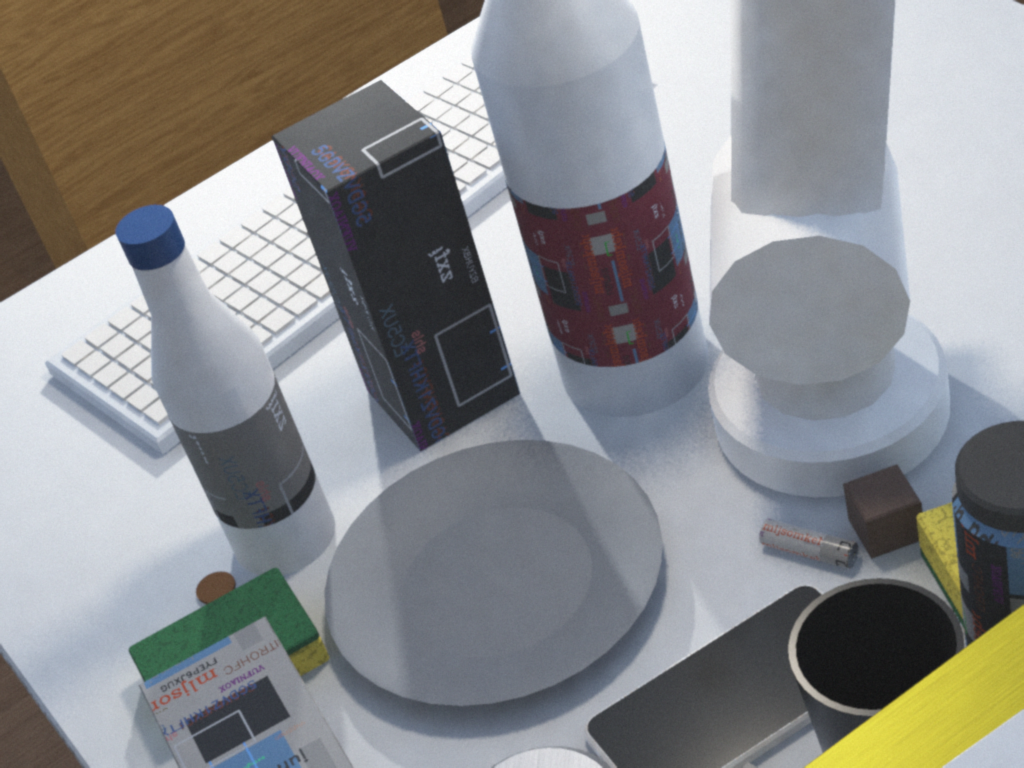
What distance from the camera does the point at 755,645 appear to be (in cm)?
95.0

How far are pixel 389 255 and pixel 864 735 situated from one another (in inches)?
15.94

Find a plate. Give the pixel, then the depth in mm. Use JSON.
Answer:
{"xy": [493, 572], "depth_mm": 1030}

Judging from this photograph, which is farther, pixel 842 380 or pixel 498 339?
pixel 498 339

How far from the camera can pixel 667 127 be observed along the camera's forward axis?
4.241ft

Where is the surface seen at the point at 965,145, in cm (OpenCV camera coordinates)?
(28.6, -15.1, 120.9)

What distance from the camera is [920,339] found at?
1.042 metres

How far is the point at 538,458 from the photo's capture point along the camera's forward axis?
42.16 inches

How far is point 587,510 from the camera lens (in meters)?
1.041

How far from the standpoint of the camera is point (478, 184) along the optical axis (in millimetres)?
1270

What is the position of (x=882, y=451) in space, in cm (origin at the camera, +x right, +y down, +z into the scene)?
(19.3, 3.5, 99.7)

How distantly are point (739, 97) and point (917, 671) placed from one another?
0.910 ft

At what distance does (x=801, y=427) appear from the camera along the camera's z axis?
101.4 cm

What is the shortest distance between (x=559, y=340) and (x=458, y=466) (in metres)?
0.091

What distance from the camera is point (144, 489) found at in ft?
3.760

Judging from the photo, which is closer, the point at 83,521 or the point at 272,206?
the point at 83,521

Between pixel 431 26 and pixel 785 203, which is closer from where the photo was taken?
pixel 785 203

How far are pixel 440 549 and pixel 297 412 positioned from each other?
16.4 centimetres

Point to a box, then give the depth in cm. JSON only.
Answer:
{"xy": [399, 261], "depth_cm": 103.4}
